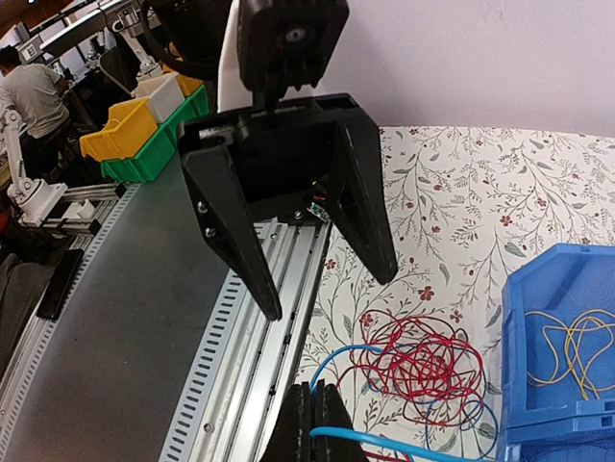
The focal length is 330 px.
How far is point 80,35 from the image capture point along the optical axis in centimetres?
56.8

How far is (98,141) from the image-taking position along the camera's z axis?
578 mm

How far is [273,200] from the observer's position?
0.18 m

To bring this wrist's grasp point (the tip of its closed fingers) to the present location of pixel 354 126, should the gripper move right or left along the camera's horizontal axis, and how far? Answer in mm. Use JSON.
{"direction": "right", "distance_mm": 21}

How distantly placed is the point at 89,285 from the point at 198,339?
29.0 centimetres

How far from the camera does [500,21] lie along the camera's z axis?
16.80 inches

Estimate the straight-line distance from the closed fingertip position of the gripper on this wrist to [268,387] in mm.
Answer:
275

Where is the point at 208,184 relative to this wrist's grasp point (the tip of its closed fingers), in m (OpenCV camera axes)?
(-0.044, -0.071, 0.040)

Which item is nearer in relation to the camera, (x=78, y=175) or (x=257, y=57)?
(x=257, y=57)

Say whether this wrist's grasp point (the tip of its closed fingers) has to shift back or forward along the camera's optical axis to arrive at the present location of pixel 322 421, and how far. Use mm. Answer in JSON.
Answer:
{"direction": "back", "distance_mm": 21}

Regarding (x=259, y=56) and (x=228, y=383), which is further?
(x=228, y=383)

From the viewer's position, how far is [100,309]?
0.47 m

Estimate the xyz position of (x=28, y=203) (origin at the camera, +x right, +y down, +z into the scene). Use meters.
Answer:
(-0.763, -0.069, 0.663)

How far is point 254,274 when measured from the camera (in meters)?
0.13

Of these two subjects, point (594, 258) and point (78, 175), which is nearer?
point (594, 258)

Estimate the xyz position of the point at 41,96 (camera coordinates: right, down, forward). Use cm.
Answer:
(-201.5, -99.7, 176.2)

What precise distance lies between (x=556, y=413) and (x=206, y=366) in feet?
1.21

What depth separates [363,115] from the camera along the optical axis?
0.16 m

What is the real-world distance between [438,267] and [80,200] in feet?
2.79

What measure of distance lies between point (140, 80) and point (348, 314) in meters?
1.17

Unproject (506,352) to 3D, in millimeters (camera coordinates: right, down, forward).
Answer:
(188, 117, 257)

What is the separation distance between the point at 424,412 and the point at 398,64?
57.2cm

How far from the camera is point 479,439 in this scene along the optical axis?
0.24 metres

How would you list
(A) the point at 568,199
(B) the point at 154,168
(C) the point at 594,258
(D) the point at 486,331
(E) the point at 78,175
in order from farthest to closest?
1. (E) the point at 78,175
2. (B) the point at 154,168
3. (A) the point at 568,199
4. (D) the point at 486,331
5. (C) the point at 594,258

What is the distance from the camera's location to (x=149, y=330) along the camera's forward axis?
418 millimetres

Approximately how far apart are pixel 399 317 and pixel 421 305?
29 millimetres

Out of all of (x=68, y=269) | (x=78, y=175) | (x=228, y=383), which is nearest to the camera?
(x=228, y=383)
